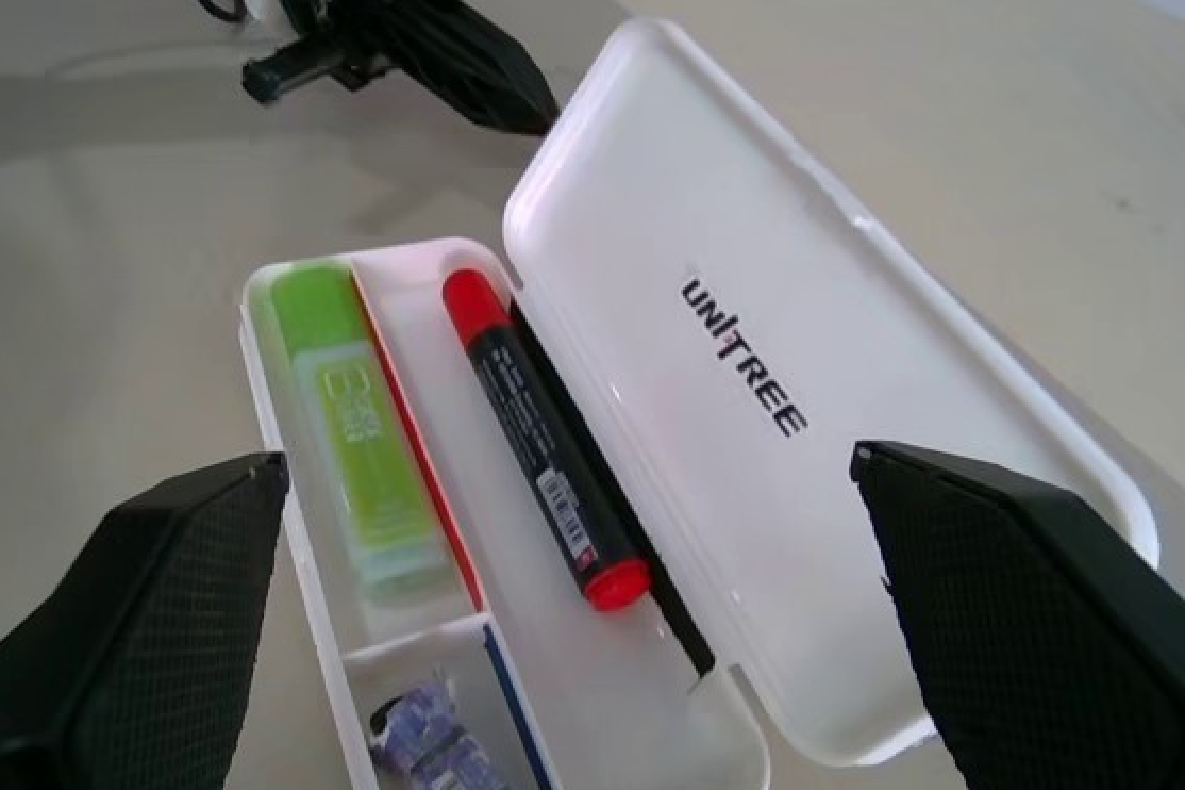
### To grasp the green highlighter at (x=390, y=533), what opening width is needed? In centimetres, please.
~2.3cm

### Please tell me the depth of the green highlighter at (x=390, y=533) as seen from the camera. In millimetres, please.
~213mm

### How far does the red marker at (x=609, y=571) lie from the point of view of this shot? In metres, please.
~0.210m

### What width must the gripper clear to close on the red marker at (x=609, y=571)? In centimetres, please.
~1.6cm

